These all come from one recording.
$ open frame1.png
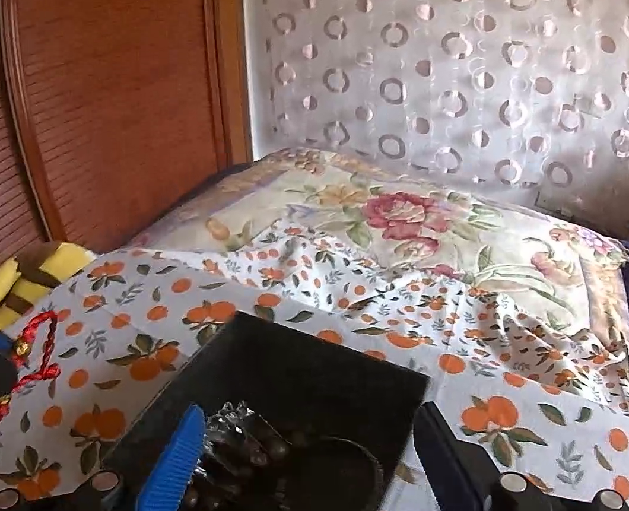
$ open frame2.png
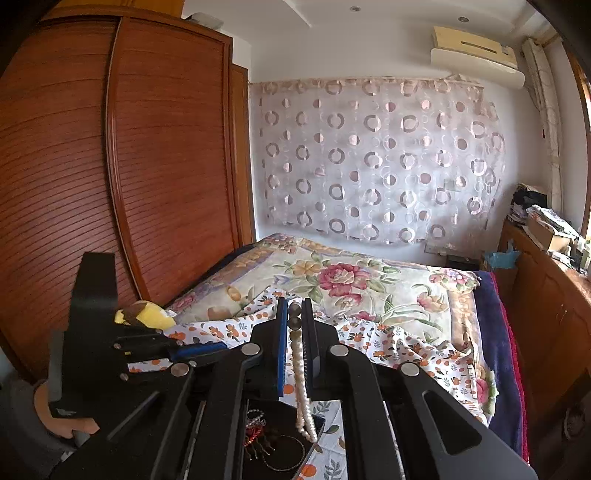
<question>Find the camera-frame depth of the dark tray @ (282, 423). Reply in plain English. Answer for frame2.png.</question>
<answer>Approximately 258 millimetres.</answer>
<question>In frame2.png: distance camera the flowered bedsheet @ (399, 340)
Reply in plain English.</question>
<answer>It's 705 millimetres away.</answer>
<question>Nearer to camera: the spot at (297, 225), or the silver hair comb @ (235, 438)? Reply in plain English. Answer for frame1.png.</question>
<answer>It's the silver hair comb @ (235, 438).</answer>
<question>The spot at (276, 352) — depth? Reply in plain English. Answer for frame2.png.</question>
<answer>About 79 millimetres from the camera.</answer>
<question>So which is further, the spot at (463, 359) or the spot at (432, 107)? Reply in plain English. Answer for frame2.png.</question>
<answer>The spot at (432, 107) is further away.</answer>
